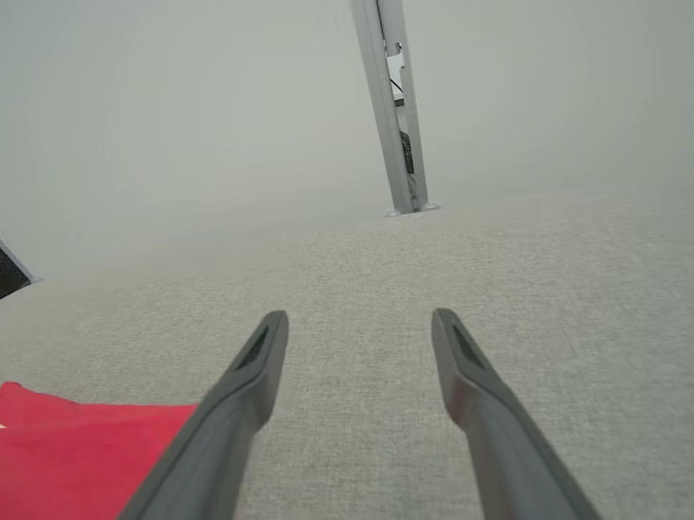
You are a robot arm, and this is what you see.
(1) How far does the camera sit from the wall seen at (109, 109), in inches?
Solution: 26.4 inches.
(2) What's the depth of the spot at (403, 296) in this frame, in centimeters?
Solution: 25.0 centimeters.
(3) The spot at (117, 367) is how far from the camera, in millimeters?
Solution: 279 millimeters.
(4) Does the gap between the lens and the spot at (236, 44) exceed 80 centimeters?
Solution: No.
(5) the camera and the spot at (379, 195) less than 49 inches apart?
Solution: Yes.
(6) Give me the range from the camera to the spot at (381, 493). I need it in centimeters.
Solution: 14.5 centimeters.
